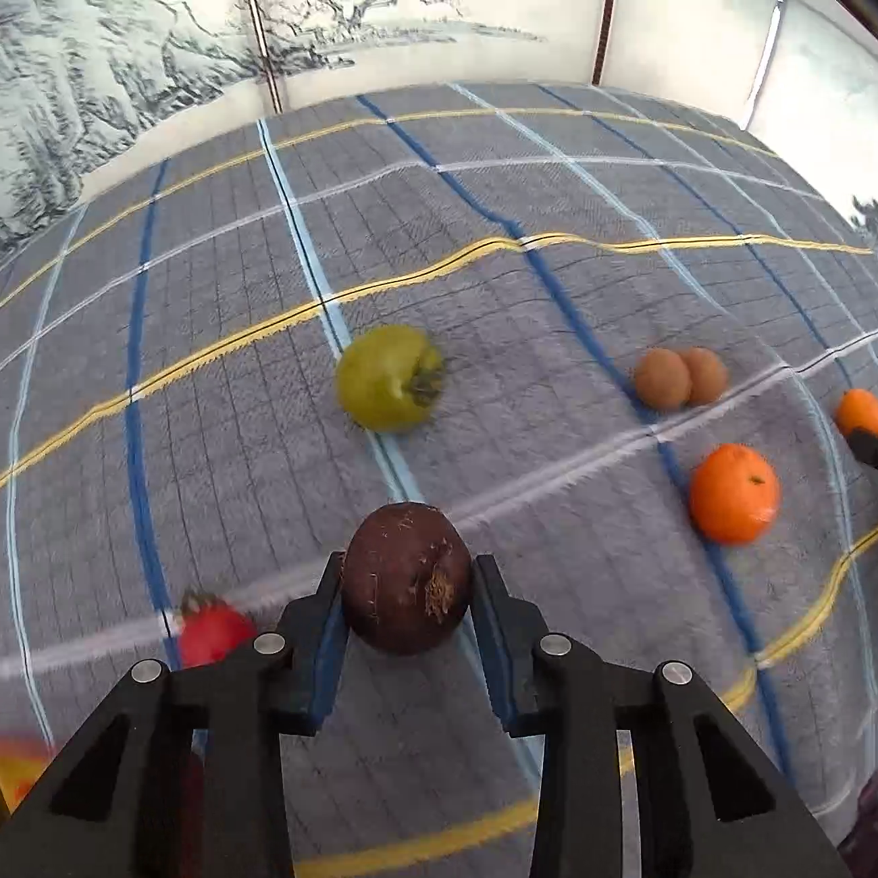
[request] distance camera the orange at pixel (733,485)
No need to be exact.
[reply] The camera is 11 cm from the orange at pixel (733,485).
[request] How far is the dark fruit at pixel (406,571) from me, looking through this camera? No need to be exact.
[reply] The dark fruit at pixel (406,571) sits about 9 cm away.
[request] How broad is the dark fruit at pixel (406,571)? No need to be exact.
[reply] I'd say 3 cm.
